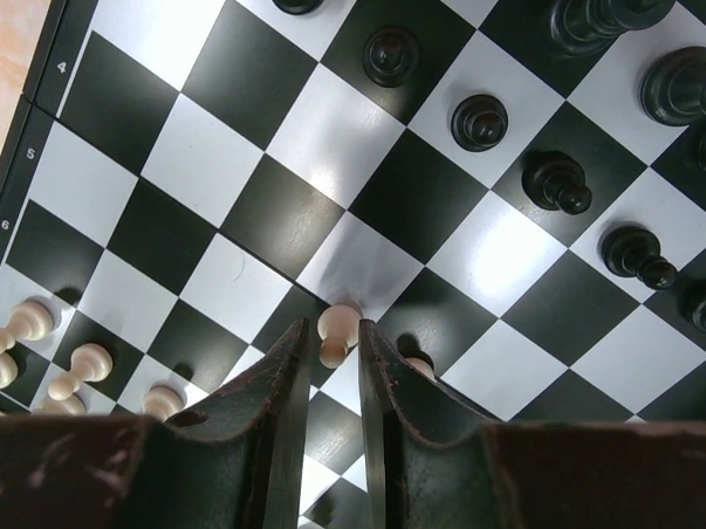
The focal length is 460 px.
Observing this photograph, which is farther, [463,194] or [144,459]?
[463,194]

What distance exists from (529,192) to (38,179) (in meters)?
0.16

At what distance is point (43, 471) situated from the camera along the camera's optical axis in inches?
1.22

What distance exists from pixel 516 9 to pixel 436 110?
3.2 centimetres

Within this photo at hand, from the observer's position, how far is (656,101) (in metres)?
0.12

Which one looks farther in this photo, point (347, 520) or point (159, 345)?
point (347, 520)

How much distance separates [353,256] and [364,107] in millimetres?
48

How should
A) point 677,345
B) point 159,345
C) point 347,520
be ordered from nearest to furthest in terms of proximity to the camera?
point 677,345 → point 159,345 → point 347,520

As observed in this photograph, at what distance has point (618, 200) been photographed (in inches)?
5.38

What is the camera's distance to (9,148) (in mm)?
155

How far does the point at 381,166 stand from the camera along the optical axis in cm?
14.1

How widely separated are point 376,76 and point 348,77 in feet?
0.04

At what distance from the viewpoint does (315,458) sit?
18.8cm

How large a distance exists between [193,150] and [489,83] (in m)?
0.09

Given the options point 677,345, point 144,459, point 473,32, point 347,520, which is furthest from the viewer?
point 347,520

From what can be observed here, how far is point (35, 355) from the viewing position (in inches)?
7.38

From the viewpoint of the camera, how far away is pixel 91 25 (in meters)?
0.14

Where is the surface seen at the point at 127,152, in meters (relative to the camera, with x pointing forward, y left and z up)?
(0.150, 0.075, 0.037)

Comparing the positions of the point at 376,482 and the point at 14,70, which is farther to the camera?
the point at 14,70

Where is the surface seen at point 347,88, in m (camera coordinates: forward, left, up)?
(0.134, 0.002, 0.051)

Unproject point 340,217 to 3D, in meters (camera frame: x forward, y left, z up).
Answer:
(0.149, 0.004, 0.015)

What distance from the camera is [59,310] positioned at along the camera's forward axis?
17.7 cm

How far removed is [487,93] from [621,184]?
48 mm
